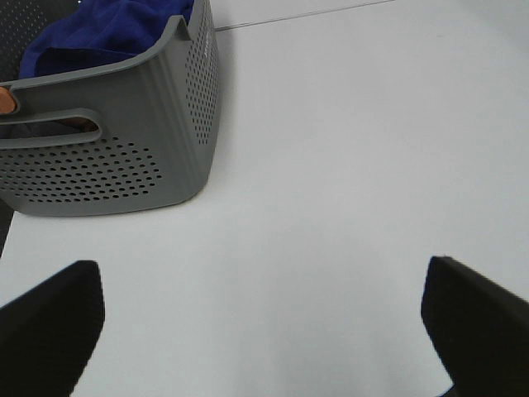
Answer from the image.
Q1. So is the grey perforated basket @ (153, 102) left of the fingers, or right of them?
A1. Left

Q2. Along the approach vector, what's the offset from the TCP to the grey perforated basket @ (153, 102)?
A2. Roughly 24.2 cm

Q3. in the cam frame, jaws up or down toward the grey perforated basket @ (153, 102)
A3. Up

